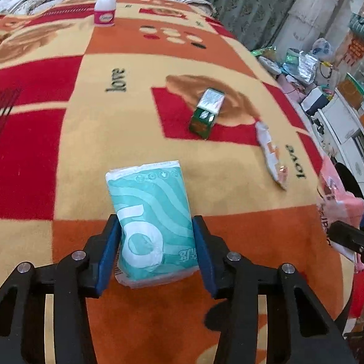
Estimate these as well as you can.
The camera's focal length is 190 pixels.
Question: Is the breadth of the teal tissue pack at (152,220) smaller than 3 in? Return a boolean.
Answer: True

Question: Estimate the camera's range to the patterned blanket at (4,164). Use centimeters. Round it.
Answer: Its depth is about 14 cm.

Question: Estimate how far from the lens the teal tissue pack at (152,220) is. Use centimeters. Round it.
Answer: It's 11 cm away.

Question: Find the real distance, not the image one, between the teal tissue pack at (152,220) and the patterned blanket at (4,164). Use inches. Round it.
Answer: They're about 6 in apart.

